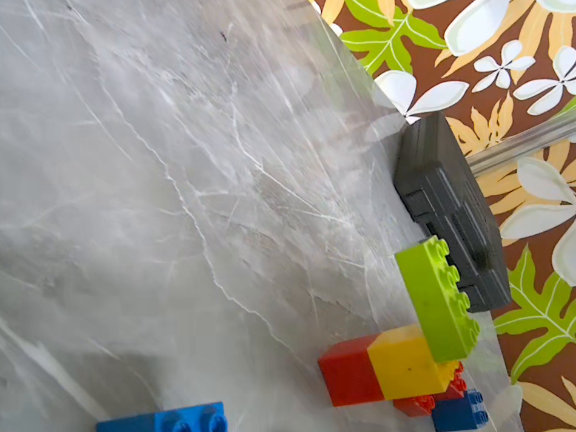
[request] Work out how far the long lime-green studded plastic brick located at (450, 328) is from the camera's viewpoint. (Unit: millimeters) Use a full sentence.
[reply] The camera sees the long lime-green studded plastic brick located at (450, 328) at a depth of 229 millimeters.
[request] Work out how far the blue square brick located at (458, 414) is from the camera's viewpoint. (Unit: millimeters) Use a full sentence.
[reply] The camera sees the blue square brick located at (458, 414) at a depth of 381 millimeters.
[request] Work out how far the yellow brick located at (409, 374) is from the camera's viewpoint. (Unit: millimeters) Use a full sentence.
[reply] The camera sees the yellow brick located at (409, 374) at a depth of 246 millimeters.
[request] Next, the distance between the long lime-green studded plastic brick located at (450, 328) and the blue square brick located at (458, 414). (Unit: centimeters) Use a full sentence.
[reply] Measured point to point, the long lime-green studded plastic brick located at (450, 328) and the blue square brick located at (458, 414) are 20.2 centimeters apart.
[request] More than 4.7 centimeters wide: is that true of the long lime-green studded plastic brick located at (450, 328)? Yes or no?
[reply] no
